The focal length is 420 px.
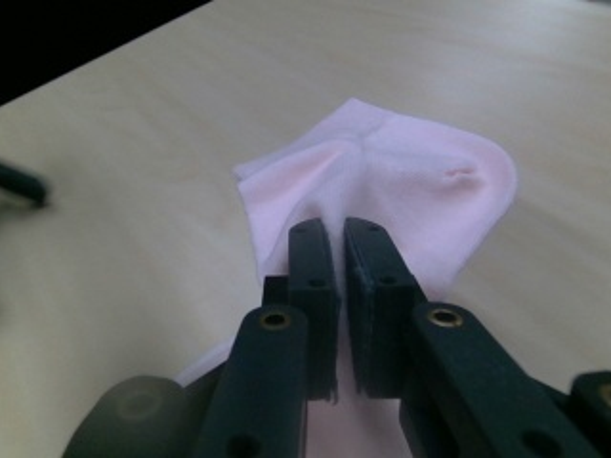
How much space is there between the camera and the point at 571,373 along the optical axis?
175 mm

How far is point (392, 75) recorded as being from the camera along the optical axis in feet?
1.050

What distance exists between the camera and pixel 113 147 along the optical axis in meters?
0.318

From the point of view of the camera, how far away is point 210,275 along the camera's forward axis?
0.231m

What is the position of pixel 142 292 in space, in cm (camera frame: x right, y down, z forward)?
(-9.2, 3.6, 23.1)

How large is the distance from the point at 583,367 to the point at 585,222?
0.265 feet

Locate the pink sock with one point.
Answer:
[413,180]

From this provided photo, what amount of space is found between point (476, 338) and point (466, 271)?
0.155 m

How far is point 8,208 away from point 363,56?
11.64 inches

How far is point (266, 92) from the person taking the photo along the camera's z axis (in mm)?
332

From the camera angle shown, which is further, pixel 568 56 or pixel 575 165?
pixel 568 56

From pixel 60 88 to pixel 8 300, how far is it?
0.237 metres

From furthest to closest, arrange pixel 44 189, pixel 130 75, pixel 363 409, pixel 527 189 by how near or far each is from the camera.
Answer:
pixel 130 75
pixel 44 189
pixel 527 189
pixel 363 409

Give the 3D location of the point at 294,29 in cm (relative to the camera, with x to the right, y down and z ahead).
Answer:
(-1.0, -18.7, 38.6)

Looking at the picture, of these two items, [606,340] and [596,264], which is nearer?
[606,340]

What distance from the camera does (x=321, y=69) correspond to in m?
0.339

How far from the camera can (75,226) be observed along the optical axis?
0.892 ft

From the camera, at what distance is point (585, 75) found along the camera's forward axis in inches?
11.35
